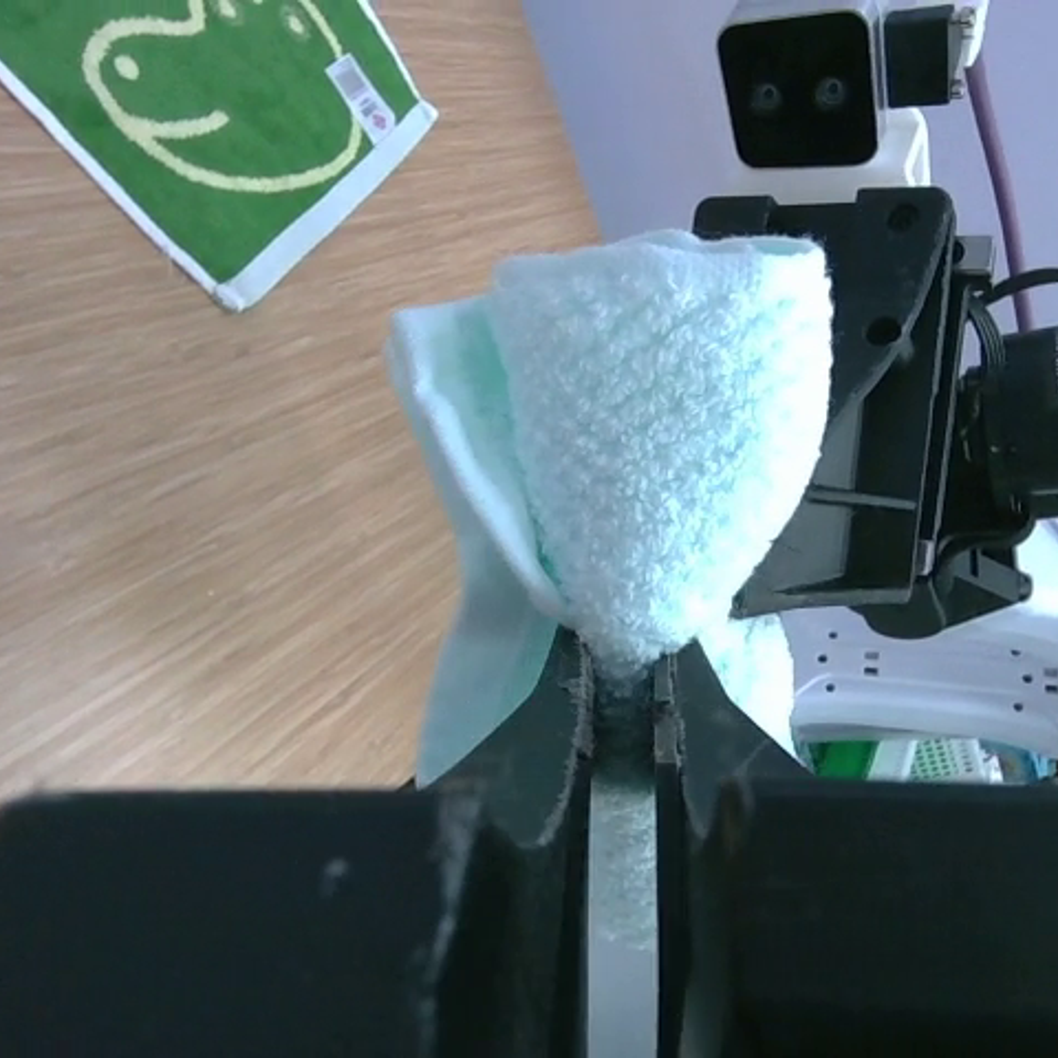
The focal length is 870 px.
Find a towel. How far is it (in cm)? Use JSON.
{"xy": [618, 408], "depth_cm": 12.1}
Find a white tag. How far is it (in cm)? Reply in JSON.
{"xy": [378, 120], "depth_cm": 53.7}
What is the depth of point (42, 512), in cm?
34.7
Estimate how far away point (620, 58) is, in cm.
71.5
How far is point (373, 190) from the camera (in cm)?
52.7
